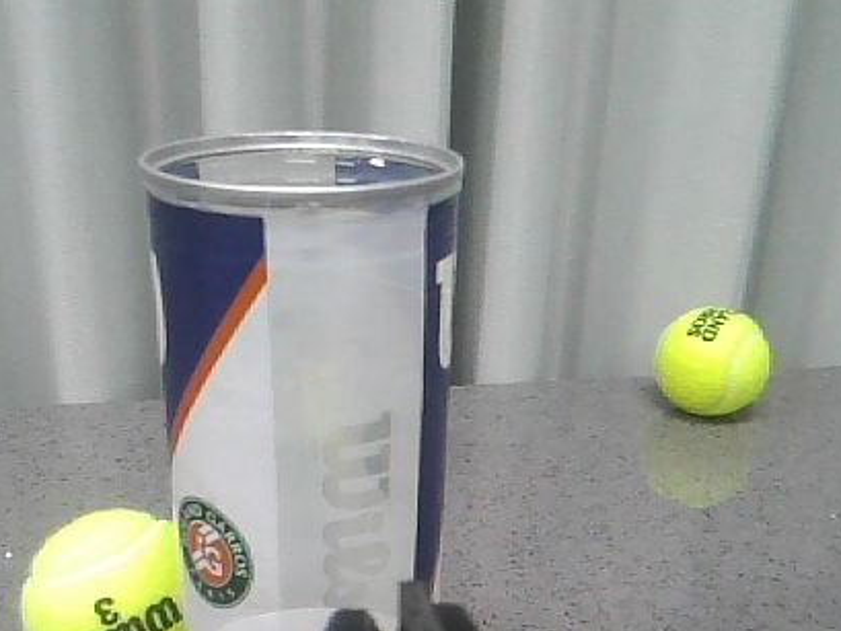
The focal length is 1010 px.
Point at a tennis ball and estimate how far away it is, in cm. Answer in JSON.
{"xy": [99, 597], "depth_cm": 34.5}
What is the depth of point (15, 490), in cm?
51.8
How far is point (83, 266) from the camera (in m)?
0.586
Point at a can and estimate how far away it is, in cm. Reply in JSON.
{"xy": [301, 243], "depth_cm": 21.1}
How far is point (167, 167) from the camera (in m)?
0.239
